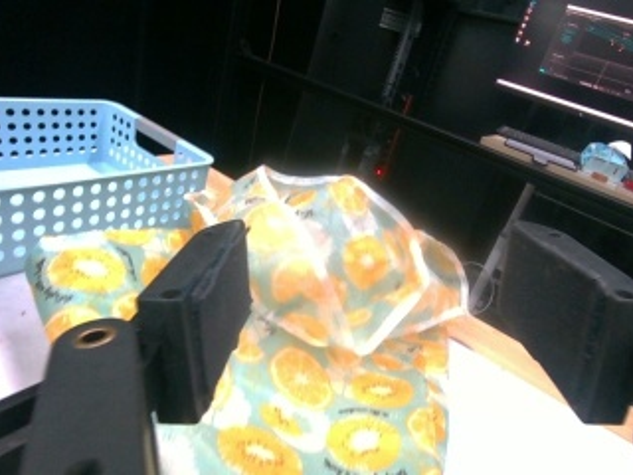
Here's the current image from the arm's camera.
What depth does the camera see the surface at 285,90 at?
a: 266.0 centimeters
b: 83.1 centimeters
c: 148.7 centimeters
c
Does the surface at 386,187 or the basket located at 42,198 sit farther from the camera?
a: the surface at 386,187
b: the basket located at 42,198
a
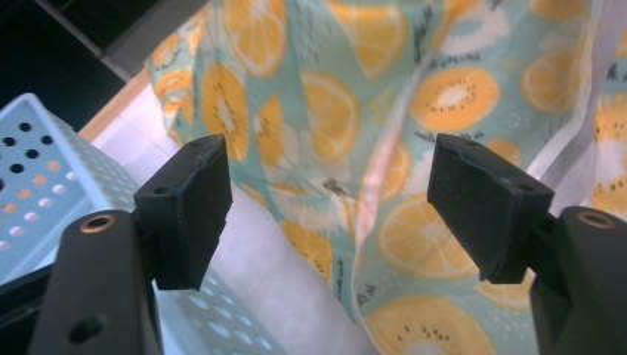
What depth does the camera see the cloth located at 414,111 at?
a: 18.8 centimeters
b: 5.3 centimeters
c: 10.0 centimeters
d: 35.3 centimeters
a
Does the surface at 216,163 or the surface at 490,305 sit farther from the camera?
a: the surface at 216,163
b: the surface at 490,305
b
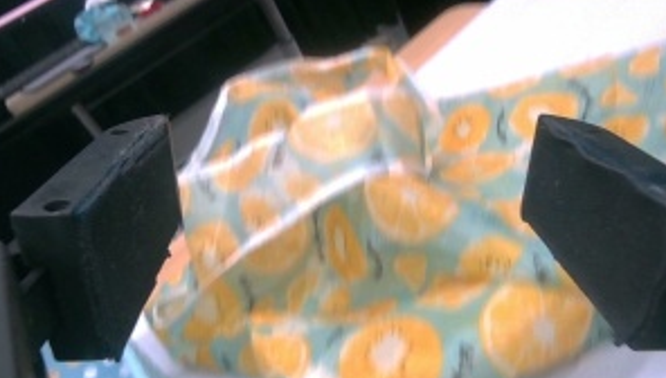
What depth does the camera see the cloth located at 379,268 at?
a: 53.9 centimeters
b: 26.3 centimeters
b
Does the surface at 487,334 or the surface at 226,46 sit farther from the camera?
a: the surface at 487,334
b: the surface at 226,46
b
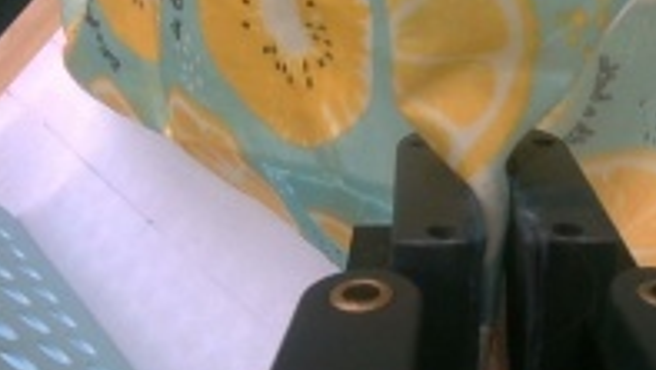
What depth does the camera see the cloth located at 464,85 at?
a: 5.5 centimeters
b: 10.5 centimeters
b
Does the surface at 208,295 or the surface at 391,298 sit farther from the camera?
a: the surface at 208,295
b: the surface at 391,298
a
